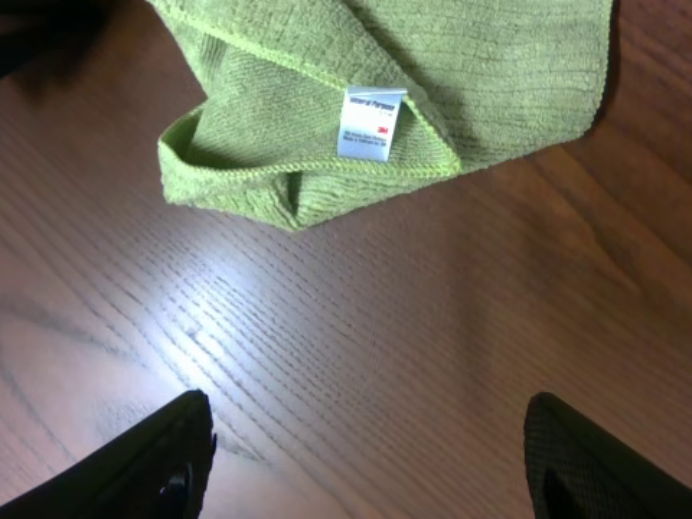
(1) Depth of the cloth at [397, 87] from the viewer, in mm? No need to be exact.
Solution: 184
(2) Please report the distance between the lens and point [185, 479]. In mm, please. No need to be exact.
Solution: 85
(3) Say the depth of point [574, 78]. In mm, please. No need to be exact.
Solution: 192
(4) What depth does the camera see point [678, 296] at, in mm? No need to be exact.
Solution: 199
(5) I'd like the distance from the camera to point [661, 284]. In mm, please. No need to be exact.
Solution: 200
(6) What's the depth to point [320, 203], in mm? No need to be exact.
Solution: 216
(7) Depth estimate for point [124, 265], please. In mm, please. No need to be exact.
Solution: 249
(8) At what distance from the camera does point [665, 251] appear, in mm? No need to be exact.
Solution: 198
